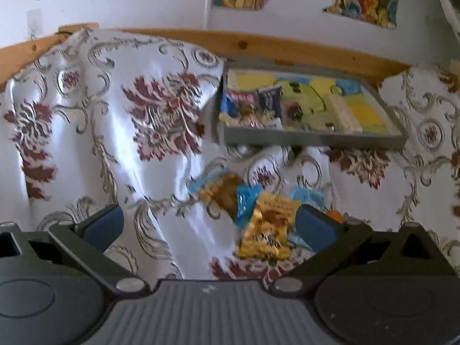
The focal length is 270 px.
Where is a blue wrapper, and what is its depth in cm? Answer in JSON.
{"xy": [245, 201], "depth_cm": 35.0}
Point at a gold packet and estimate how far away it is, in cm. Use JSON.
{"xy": [266, 228], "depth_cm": 31.8}
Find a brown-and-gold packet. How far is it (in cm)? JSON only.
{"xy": [222, 189], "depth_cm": 36.2}
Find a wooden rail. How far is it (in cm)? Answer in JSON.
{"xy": [279, 43], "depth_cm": 59.6}
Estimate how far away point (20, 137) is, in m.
0.29
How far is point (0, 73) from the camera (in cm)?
37.8
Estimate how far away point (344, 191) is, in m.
0.38
